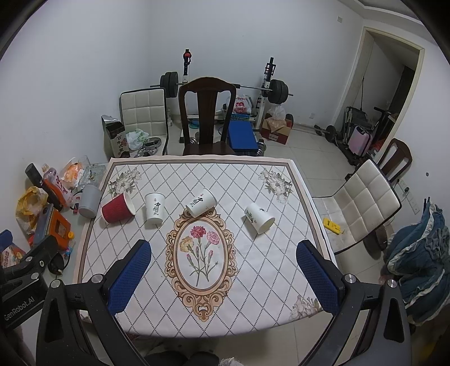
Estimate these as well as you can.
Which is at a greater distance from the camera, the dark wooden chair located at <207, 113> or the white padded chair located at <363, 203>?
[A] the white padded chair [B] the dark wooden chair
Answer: B
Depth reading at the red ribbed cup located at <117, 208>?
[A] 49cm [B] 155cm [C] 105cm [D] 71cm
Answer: A
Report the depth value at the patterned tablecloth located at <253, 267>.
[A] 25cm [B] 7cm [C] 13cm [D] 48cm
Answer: D
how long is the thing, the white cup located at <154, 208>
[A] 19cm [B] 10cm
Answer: B
